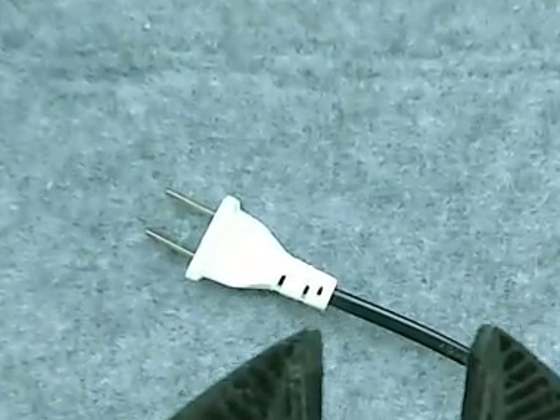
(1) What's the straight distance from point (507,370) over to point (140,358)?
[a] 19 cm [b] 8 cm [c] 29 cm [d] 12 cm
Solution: d
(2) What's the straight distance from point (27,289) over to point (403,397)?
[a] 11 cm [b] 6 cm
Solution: a
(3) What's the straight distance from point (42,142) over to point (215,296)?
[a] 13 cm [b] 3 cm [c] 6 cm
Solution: c
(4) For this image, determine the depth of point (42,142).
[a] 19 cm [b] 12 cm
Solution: a
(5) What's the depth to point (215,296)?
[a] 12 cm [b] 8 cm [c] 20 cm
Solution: c
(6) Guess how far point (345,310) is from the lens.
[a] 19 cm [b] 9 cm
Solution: a
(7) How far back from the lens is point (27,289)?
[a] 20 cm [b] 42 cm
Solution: a
